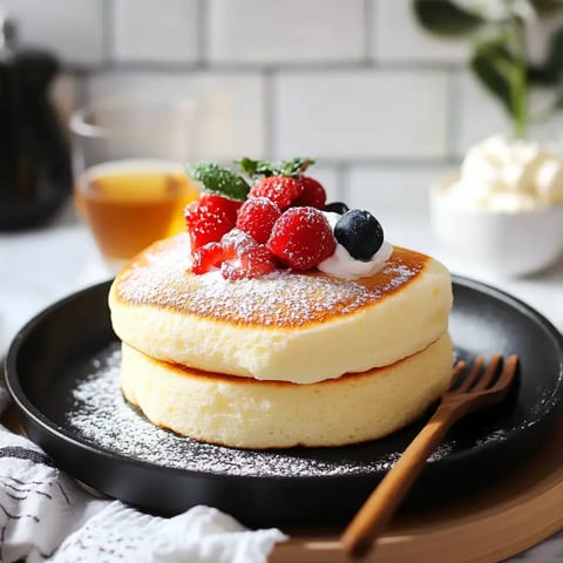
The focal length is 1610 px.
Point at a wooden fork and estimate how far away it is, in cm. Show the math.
Position in the image: (427, 445)
Opposite edges: (345, 550), (511, 355)
Size in the image = sqrt((511 - 345)**2 + (550 - 355)**2) = 256 px
True size ~ 7.8 cm
Depth = focal length * true size / size in the image = 1610 * 7.8 / 256 = 49.1 cm
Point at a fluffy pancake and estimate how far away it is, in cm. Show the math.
Position in the image: (278, 314)
Opposite edges: (112, 312), (447, 319)
Size in the image = sqrt((447 - 112)**2 + (319 - 312)**2) = 335 px
True size ~ 11.1 cm
Depth = focal length * true size / size in the image = 1610 * 11.1 / 335 = 53.3 cm
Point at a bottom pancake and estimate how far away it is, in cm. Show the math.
Position in the image: (286, 400)
Opposite edges: (131, 402), (446, 388)
Size in the image = sqrt((446 - 131)**2 + (402 - 388)**2) = 315 px
True size ~ 10.5 cm
Depth = focal length * true size / size in the image = 1610 * 10.5 / 315 = 53.7 cm
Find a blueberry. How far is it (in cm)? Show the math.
Position in the image: (359, 233)
Opposite edges: (344, 214), (373, 253)
Size in the image = sqrt((373 - 344)**2 + (253 - 214)**2) = 49 px
True size ~ 1.7 cm
Depth = focal length * true size / size in the image = 1610 * 1.7 / 49 = 55.9 cm
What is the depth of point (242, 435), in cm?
53.5
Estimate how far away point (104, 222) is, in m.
0.763
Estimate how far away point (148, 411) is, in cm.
55.6
